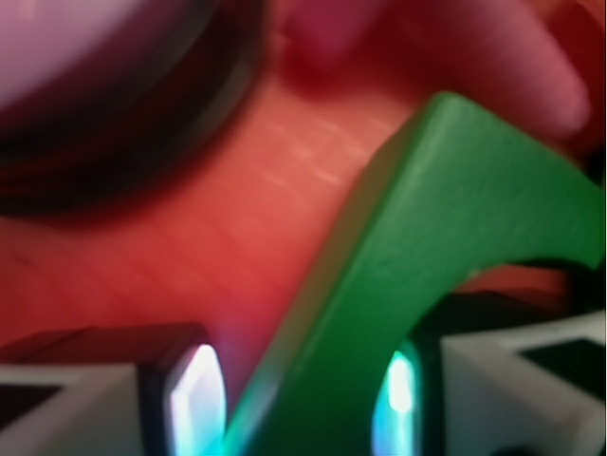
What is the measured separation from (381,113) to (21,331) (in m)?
0.092

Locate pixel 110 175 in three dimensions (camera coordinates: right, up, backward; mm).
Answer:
(-34, 11, -58)

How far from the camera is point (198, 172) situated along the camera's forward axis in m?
0.066

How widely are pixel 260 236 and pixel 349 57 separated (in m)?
0.043

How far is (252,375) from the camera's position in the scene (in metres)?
0.065

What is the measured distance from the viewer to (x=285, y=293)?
6.6 centimetres

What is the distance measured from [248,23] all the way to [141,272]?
55mm

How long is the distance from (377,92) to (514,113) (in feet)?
0.092

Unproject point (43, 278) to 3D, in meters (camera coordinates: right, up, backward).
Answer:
(-0.052, -0.010, -0.063)

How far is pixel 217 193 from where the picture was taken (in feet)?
0.217

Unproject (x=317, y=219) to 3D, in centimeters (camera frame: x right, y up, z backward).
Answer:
(0.6, 0.3, -6.7)

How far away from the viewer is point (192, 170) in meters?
0.066

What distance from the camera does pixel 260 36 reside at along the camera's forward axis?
0.066 meters

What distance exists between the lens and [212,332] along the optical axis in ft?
0.212

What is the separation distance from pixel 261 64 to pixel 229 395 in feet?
0.236

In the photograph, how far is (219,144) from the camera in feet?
0.219

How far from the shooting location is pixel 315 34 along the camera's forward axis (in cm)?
5.5
